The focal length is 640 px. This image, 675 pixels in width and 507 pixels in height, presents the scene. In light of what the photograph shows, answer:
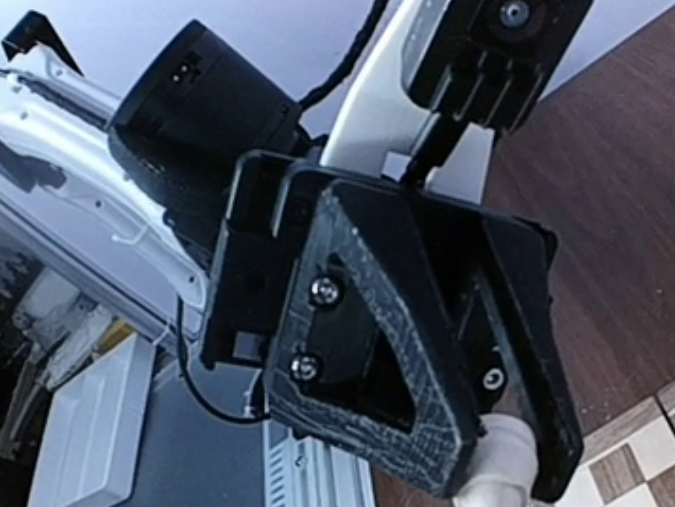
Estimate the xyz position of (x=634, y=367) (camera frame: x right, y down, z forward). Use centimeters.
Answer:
(20.5, 7.9, 40.7)

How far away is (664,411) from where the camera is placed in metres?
0.35

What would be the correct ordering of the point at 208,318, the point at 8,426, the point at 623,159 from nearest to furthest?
the point at 208,318, the point at 623,159, the point at 8,426

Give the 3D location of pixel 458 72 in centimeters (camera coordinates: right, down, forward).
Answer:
(2.8, -4.4, 14.9)

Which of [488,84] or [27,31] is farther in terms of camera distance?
[27,31]

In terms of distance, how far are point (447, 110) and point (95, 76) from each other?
623 millimetres

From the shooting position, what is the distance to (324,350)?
15.8cm

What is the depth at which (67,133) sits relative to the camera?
13.57 inches

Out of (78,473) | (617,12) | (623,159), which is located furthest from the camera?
(78,473)

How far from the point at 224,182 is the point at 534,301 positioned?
5.20 inches

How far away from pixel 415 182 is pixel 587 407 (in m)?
0.31

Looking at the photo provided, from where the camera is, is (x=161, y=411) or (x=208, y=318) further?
(x=161, y=411)

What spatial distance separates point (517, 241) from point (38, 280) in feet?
3.69

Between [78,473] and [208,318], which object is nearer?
[208,318]

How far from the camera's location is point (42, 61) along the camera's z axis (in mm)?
366

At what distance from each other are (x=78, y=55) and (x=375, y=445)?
662mm

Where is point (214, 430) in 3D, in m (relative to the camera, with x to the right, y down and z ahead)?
(-0.149, 0.208, 0.738)

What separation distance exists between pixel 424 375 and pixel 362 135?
8.4 centimetres

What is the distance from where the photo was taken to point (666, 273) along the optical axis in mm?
434

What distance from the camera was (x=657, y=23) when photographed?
2.056 ft

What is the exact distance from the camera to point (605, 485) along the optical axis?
344mm

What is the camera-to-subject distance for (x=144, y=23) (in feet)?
2.13

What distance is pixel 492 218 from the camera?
166 millimetres
